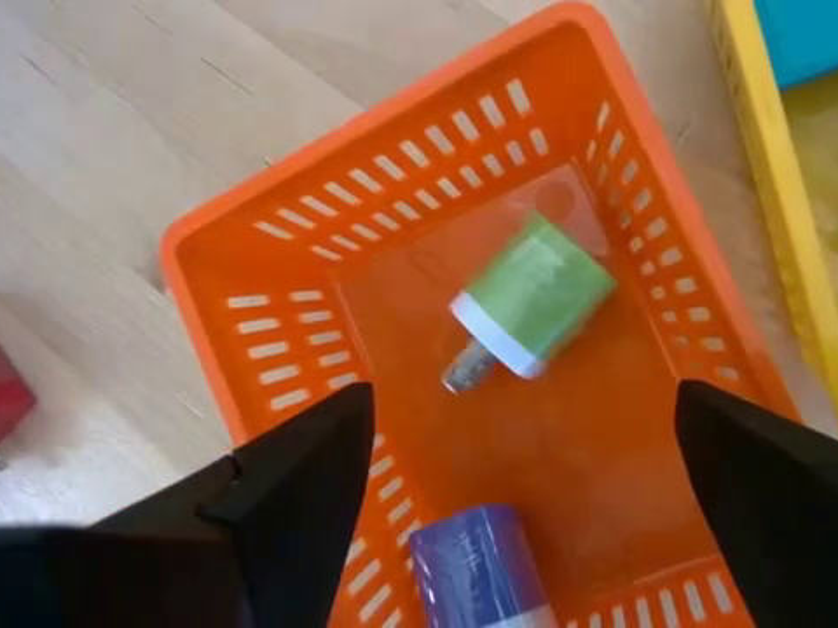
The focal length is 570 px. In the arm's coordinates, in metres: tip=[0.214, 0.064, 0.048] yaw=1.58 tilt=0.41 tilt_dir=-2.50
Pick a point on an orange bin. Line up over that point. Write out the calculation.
Orange bin: pixel (323, 262)
Where the gripper would land: (566, 368)
Gap right in the picture ≈ -0.074 m
Gap up in the picture ≈ 0.032 m
Picture right, in the arm's axes = (cos(yaw), sin(yaw)) = (cos(1.58), sin(1.58)) = (-0.009, 1.000)
Picture up, in the arm's axes = (-sin(yaw), cos(yaw)) = (-1.000, -0.009)
Move = gap right × picture right + gap up × picture up = -0.074 × (-0.009, 1.000) + 0.032 × (-1.000, -0.009) = (-0.031, -0.074) m
New position = tip + move = (0.214, 0.064) + (-0.031, -0.074) = (0.183, -0.010) m
Length of the move = √((-0.031)² + (-0.074)²) = 0.080 m
Lined up to begin with (within 0.02 m)? 0.080 ≥ 0.02, so no
